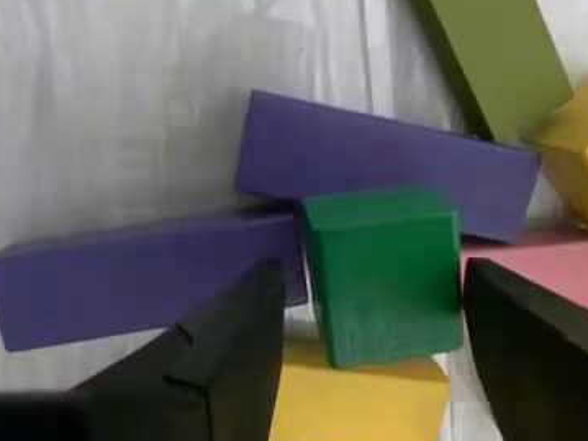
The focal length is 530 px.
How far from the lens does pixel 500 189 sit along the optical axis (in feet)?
0.449

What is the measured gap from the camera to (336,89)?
0.461 ft

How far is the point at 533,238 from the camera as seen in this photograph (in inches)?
5.77

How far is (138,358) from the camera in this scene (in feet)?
0.224

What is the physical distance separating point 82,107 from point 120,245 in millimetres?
37

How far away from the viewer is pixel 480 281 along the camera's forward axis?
0.318 feet

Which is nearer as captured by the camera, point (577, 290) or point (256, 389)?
point (256, 389)

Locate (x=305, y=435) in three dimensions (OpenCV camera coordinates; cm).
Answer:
(0.3, 5.9, 14.9)

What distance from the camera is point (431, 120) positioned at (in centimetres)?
14.5

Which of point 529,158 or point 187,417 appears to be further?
point 529,158

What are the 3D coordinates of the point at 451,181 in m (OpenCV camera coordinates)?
(0.040, -0.010, 0.135)

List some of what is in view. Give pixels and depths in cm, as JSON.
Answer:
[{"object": "pink block", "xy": [538, 259], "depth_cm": 14.2}, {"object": "small green cube", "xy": [382, 272], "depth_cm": 10.5}, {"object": "olive bar", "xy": [470, 4], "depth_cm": 12.6}]

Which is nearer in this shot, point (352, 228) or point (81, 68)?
point (352, 228)

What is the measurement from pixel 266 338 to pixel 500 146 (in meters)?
0.085

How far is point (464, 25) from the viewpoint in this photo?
0.127 m

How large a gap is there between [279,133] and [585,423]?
8.8 centimetres

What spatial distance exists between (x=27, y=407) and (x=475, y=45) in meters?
0.124

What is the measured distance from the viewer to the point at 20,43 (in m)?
0.131
